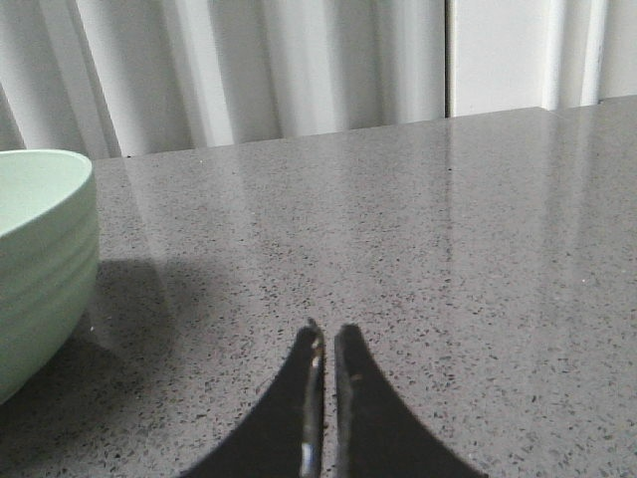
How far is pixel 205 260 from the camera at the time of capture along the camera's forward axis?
14.06 inches

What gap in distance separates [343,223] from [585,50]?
433 mm

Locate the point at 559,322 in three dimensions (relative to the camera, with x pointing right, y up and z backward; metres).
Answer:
(0.121, -0.048, -0.250)

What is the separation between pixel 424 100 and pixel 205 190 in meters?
0.32

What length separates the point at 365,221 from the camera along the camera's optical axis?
38.7 cm

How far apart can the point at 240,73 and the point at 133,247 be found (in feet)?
1.07

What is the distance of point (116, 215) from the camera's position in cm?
46.1

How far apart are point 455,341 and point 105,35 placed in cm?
56.6

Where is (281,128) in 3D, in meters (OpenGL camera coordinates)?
(-0.058, 0.140, -0.685)

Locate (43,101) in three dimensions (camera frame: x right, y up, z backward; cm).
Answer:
(-36.2, 16.5, -63.7)

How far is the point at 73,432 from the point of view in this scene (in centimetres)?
21.8

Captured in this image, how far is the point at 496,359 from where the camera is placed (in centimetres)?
23.0

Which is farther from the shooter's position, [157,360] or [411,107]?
[411,107]

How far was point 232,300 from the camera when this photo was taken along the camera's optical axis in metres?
0.30

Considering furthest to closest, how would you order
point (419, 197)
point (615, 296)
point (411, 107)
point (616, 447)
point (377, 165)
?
1. point (411, 107)
2. point (377, 165)
3. point (419, 197)
4. point (615, 296)
5. point (616, 447)

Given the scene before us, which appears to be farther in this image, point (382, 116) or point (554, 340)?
point (382, 116)

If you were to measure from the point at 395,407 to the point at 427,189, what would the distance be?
1.215ft

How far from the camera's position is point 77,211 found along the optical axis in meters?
0.22

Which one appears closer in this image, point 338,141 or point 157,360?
point 157,360

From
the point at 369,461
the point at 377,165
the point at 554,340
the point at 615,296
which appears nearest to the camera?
the point at 369,461

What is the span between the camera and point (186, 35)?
2.010ft

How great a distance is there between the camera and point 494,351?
236 mm

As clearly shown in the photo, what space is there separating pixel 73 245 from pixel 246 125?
470 millimetres
